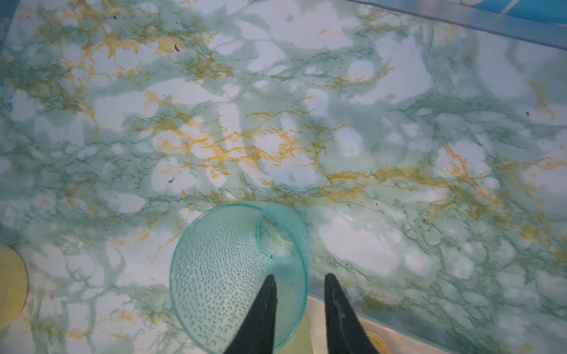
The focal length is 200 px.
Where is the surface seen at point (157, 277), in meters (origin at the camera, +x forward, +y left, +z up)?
(0.237, 0.169, -0.119)

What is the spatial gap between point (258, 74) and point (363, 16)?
0.133 metres

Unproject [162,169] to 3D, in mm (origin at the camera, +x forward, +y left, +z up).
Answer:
(244, 169, 2)

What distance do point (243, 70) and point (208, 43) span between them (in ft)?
0.193

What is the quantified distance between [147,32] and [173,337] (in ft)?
1.162

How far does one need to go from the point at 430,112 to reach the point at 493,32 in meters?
0.103

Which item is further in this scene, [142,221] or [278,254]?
[142,221]

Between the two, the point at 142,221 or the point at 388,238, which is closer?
the point at 388,238

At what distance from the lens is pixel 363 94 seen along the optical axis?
0.723 ft

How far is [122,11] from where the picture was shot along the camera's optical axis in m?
0.264

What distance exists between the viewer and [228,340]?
11.5 cm

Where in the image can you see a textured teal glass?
(239,276)

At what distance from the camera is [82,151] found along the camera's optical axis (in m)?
0.259

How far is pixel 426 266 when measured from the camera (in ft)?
0.665

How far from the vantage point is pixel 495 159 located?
20.1 cm

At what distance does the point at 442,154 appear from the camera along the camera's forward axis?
0.680ft

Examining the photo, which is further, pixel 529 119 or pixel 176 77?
pixel 176 77

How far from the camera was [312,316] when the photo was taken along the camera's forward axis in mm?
209
